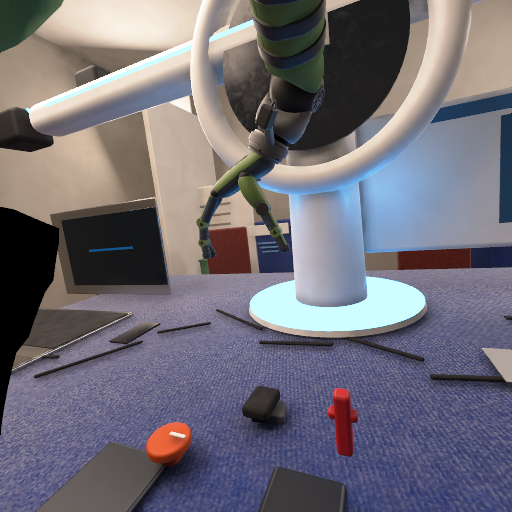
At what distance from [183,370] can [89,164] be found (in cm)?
359.1

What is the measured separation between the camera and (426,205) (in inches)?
36.10

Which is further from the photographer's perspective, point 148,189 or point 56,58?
point 148,189

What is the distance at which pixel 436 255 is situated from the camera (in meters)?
2.099

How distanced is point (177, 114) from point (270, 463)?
347.5 centimetres

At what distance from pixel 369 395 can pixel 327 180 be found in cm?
58.0

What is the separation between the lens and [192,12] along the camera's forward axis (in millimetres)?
2880

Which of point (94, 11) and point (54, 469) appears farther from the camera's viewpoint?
point (94, 11)

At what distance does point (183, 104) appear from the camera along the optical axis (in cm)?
355.5

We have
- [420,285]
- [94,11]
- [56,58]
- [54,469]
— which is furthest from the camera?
[56,58]

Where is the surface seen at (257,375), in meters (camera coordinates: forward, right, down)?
(0.646, 0.003, 0.274)

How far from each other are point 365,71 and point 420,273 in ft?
3.109

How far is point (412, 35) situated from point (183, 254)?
349.3cm

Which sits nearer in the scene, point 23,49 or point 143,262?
point 143,262

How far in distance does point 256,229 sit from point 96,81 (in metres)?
2.274

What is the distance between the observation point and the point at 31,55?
9.506 feet

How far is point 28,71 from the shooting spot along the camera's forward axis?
286.5cm

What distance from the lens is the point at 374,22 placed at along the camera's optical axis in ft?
2.435

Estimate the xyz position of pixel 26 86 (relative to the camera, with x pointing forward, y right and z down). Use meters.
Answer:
(2.842, -2.317, -1.711)

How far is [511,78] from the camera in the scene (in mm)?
2854

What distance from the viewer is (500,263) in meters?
2.104

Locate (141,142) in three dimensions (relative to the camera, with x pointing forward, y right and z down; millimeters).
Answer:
(4241, -1725, -1709)

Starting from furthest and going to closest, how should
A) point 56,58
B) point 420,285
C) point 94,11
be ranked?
point 56,58, point 94,11, point 420,285
